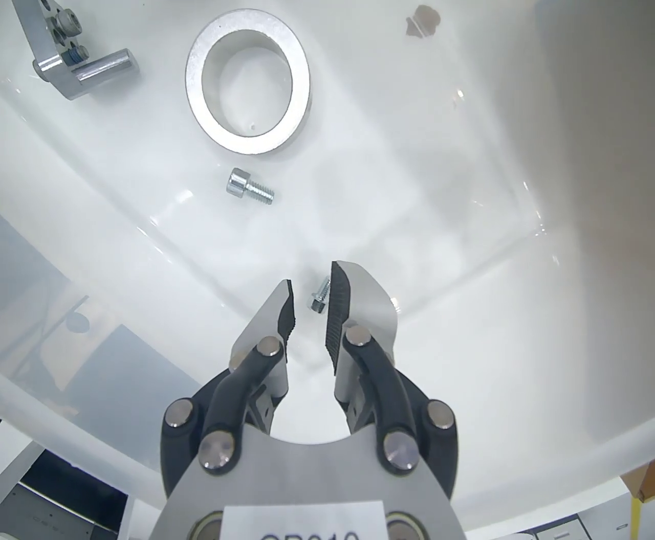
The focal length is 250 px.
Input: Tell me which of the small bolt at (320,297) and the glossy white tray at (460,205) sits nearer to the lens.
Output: The glossy white tray, I think.
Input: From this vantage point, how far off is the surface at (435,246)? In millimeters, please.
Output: Approximately 139mm.
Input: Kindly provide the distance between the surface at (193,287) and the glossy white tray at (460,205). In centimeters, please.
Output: Looks like 16.8cm.
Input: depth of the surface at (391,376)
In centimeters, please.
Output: About 7.2cm.
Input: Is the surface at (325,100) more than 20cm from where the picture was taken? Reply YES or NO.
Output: NO
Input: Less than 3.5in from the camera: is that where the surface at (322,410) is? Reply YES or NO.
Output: NO
